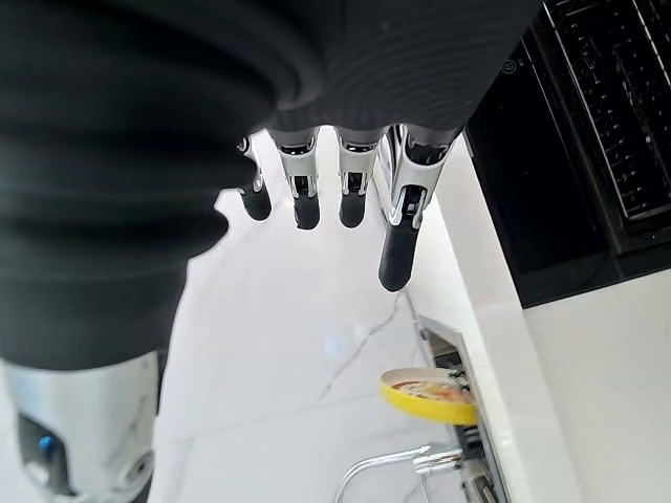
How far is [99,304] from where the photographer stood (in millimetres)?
53

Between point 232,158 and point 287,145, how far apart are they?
91mm

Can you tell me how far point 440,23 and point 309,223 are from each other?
0.151 meters

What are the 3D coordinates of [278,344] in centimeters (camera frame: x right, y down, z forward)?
(-10.8, 20.4, 89.0)

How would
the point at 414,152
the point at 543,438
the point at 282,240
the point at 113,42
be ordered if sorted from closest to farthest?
the point at 113,42
the point at 414,152
the point at 543,438
the point at 282,240

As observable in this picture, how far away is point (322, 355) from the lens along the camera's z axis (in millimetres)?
867

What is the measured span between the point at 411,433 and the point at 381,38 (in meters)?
0.904

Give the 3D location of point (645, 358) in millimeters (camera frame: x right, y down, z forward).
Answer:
(323, 88, 320)

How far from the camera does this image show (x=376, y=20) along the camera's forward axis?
0.057 metres

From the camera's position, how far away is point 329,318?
2.848 feet

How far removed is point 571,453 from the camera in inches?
12.80

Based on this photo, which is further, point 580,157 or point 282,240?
point 282,240

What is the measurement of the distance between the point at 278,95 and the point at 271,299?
0.854 meters

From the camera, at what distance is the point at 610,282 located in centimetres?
32.8

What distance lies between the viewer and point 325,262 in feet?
2.878

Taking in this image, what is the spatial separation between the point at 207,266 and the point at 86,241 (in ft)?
3.063

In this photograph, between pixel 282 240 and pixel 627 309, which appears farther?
pixel 282 240

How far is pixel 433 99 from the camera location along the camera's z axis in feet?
0.254

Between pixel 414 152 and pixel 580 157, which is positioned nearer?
pixel 414 152

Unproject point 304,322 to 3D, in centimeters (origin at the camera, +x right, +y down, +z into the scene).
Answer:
(-3.7, 14.3, 88.0)

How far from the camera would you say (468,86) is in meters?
0.076

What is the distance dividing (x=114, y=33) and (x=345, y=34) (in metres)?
0.037

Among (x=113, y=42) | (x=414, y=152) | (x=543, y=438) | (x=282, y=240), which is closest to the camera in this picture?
(x=113, y=42)
